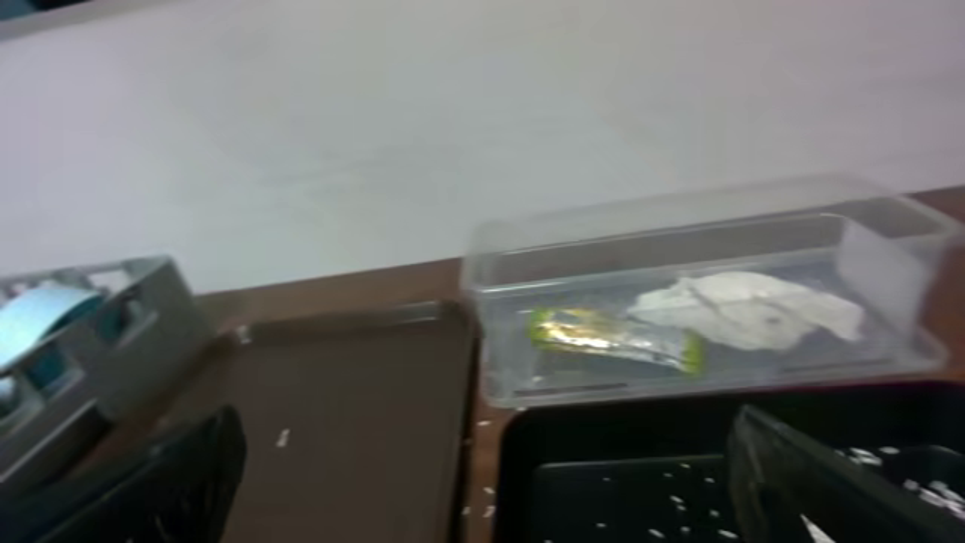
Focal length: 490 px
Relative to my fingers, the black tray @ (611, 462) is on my right.
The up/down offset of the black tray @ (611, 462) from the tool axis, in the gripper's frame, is 16.9 cm down.
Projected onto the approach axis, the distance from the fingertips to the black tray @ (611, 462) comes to 16.0 cm.
